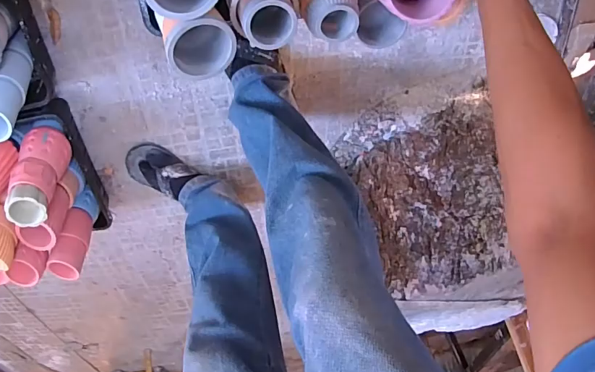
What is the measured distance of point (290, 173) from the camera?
0.607 metres

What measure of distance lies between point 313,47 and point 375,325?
550 millimetres

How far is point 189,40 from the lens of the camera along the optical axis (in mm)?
539

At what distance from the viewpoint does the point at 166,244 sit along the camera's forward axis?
1.168m

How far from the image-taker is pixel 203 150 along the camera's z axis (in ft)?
3.077

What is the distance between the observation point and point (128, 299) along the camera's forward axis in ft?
4.367

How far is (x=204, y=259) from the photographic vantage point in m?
0.807

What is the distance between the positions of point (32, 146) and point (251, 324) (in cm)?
48.6

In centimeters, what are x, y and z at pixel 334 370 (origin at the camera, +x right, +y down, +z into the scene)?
(3.7, 18.3, 41.4)

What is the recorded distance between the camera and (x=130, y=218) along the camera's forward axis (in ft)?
3.494

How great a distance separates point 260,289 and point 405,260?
28.8cm

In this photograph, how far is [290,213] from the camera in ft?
1.882

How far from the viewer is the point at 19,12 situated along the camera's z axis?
23.24 inches

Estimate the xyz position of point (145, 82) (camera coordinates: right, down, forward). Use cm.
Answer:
(-28.6, -19.5, 78.7)

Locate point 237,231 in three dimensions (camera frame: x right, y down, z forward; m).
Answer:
(-0.111, 0.084, 0.824)

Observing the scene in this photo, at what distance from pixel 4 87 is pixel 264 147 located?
42.0 centimetres
